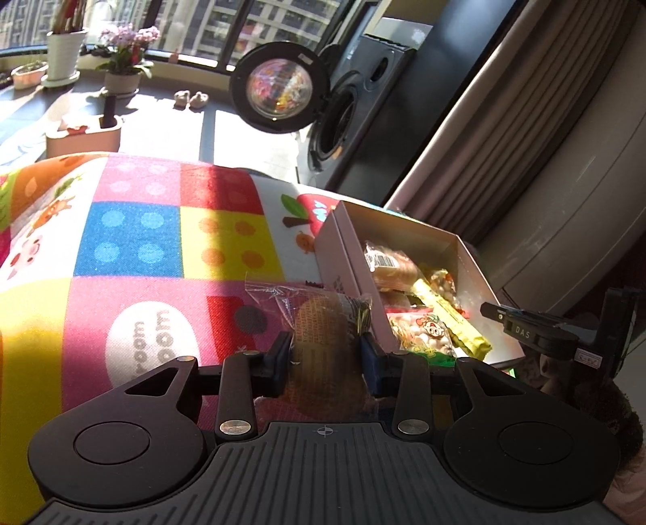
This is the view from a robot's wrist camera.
Which one is less deep in the scene, the colourful play mat at 162,250 or the spot at 514,267?
Should be the colourful play mat at 162,250.
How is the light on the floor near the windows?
Very bright, strong sunlight
Estimate the depth separation of the spot at 391,152 relative to the spot at 128,244.
Looks like 23.4in.
How far do you reckon the spot at 506,208 is from the cardboard box at 341,259?
Estimated: 27.3in.
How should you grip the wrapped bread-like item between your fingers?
Gently, without crushing it
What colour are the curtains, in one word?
Brown
